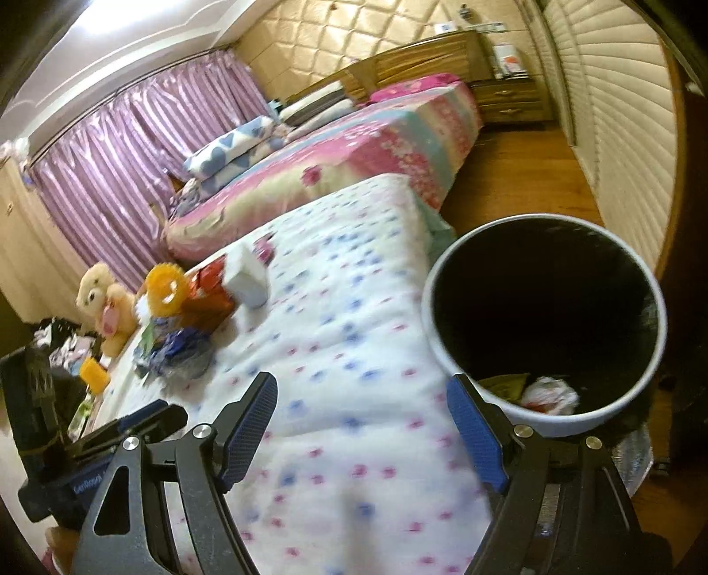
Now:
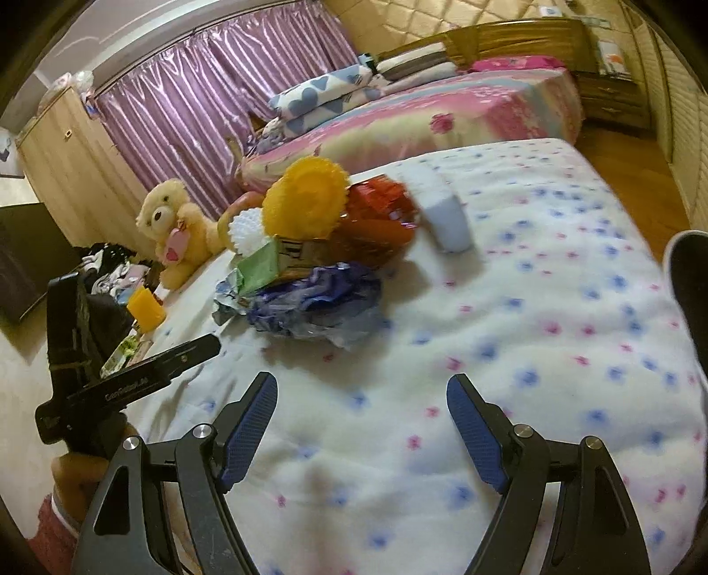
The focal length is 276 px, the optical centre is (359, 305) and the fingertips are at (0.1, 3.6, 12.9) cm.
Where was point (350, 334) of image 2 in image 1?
[192, 371]
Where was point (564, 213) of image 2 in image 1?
[338, 255]
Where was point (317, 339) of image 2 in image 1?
[176, 377]
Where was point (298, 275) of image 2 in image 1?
[166, 339]
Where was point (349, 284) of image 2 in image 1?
[183, 341]
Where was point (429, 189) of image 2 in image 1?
[231, 268]
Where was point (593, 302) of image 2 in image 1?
[326, 325]
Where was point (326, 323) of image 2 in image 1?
[177, 366]
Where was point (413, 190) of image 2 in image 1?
[226, 269]
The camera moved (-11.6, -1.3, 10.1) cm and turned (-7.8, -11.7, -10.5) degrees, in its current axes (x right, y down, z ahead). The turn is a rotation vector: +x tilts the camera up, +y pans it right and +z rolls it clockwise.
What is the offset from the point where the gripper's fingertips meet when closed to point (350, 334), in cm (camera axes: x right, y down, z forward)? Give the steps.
Match in image 1: (192, 371)
Lens distortion: too large to triangulate
Depth by eye ≈ 16.4 cm
Right of the camera = (x - centre x) × depth / focal length = (350 - 359) × 16.4 / 276 = -0.5 cm
Down from the camera = (y - centre y) × depth / focal length = (334 - 305) × 16.4 / 276 = 1.7 cm
From the fingertips = (right, down, depth) - fingertips = (-0.5, 1.7, 16.4) - (0.1, 3.6, 12.9) = (-0.6, -1.9, 3.5) cm
Between the fingers? no
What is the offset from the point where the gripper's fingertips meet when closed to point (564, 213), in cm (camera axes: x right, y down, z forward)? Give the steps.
Match in image 1: (338, 255)
Lens distortion: too large to triangulate
Depth by eye ≈ 16.4 cm
Right of the camera ≈ 16.2 cm
Down from the camera ≈ -7.3 cm
From the fingertips = (right, down, depth) - fingertips = (16.2, -7.3, 16.4) - (0.1, 3.6, 12.9) = (16.1, -10.9, 3.5) cm
Between the fingers? no
